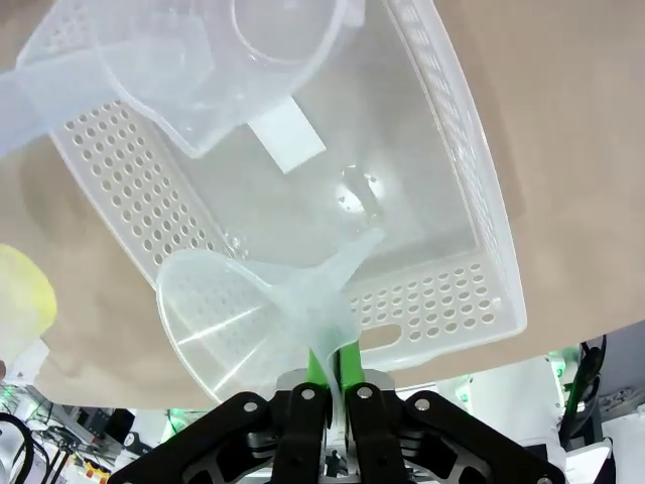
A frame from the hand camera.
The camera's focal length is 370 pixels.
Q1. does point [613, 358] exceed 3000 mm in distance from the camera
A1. No.

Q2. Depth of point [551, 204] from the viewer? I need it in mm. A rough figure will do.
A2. 222

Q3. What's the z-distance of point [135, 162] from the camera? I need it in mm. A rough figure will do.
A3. 225

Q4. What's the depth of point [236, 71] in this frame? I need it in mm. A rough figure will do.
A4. 211

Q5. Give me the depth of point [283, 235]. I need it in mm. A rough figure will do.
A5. 276

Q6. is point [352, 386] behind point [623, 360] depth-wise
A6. No.

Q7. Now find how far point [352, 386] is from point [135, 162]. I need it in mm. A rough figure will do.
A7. 209

